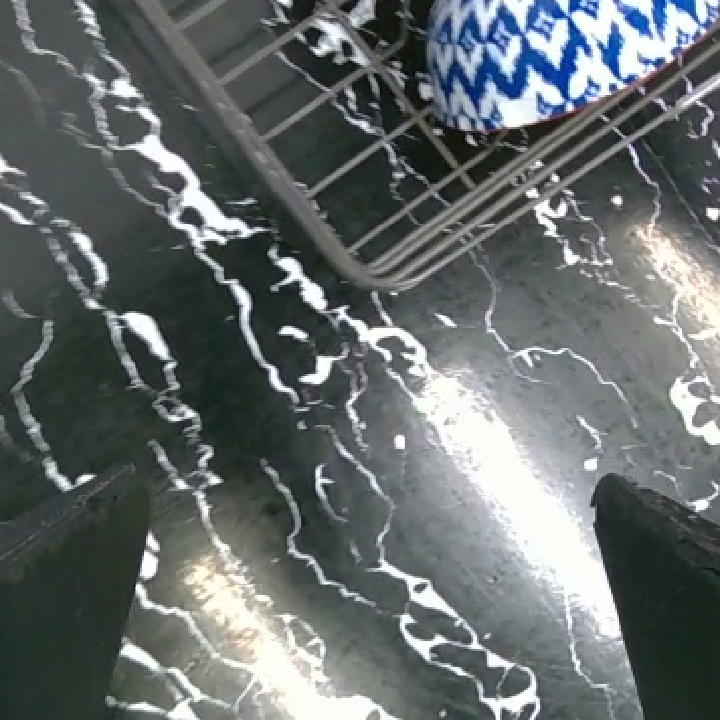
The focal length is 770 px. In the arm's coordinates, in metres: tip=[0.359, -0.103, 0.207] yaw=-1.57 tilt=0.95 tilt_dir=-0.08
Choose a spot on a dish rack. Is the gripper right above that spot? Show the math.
Dish rack: at (317, 99)
Spot straight below the gripper: (327, 467)
Gap right in the picture ≈ -0.008 m
Gap up in the picture ≈ 0.167 m
Picture right, in the arm's axes = (cos(yaw), sin(yaw)) = (cos(-1.57), sin(-1.57)) = (0.001, -1.000)
Picture up, in the arm's axes = (-sin(yaw), cos(yaw)) = (1.000, 0.001)
Move = gap right * picture right + gap up * picture up = -0.008 * (0.001, -1.000) + 0.167 * (1.000, 0.001) = (0.167, 0.008) m
New position = tip + move = (0.359, -0.103) + (0.167, 0.008) = (0.526, -0.095) m
Length of the move = sqrt(0.167^2 + 0.008^2) = 0.167 m
Lined up (within 0.02 m)? 0.167 >= 0.02, so no
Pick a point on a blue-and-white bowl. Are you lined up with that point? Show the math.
Blue-and-white bowl: at (568, 4)
Spot straight below the gripper: (327, 467)
Gap right in the picture ≈ 0.072 m
Gap up in the picture ≈ 0.155 m
Picture right, in the arm's axes = (cos(yaw), sin(yaw)) = (cos(-1.57), sin(-1.57)) = (0.001, -1.000)
Picture up, in the arm's axes = (-sin(yaw), cos(yaw)) = (1.000, 0.001)
Move = gap right * picture right + gap up * picture up = 0.072 * (0.001, -1.000) + 0.155 * (1.000, 0.001) = (0.155, -0.072) m
New position = tip + move = (0.359, -0.103) + (0.155, -0.072) = (0.514, -0.175) m
Length of the move = sqrt(0.155^2 + (-0.072)^2) = 0.171 m
Lined up (within 0.02 m)? 0.171 >= 0.02, so no
